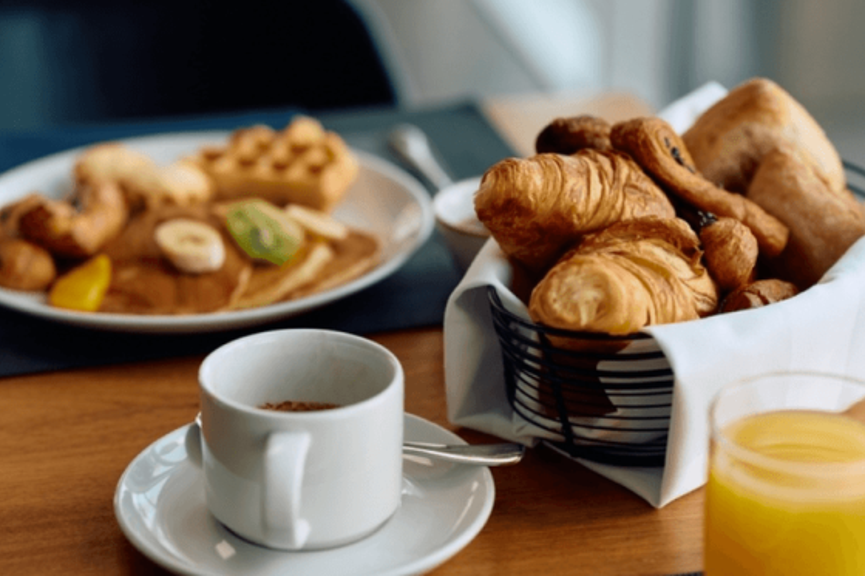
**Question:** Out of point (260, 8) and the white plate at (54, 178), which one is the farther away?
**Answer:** point (260, 8)

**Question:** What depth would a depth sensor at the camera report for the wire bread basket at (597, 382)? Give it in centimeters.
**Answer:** 78.5

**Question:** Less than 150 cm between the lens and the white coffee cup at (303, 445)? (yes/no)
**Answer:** yes

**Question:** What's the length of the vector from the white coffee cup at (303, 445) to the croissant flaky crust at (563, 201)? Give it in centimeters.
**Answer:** 17.4

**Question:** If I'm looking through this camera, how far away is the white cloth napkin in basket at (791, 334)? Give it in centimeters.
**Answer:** 76.7

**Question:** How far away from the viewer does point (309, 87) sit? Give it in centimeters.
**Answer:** 154.0

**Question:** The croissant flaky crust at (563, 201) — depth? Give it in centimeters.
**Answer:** 79.3

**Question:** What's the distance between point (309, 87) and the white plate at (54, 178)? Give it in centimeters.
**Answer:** 41.0

